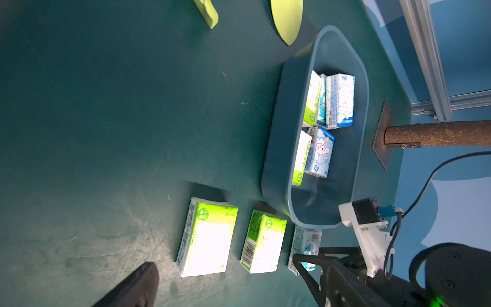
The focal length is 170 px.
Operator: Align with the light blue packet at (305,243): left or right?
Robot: My answer: right.
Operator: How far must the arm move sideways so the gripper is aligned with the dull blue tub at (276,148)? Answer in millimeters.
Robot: 43 mm right.
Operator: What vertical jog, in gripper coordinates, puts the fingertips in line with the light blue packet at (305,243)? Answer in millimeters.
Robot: It's 150 mm down in the gripper's frame.
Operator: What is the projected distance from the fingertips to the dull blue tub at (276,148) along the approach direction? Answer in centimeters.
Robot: It's 14 cm.
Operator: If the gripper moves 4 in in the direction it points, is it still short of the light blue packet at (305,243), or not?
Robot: Yes.
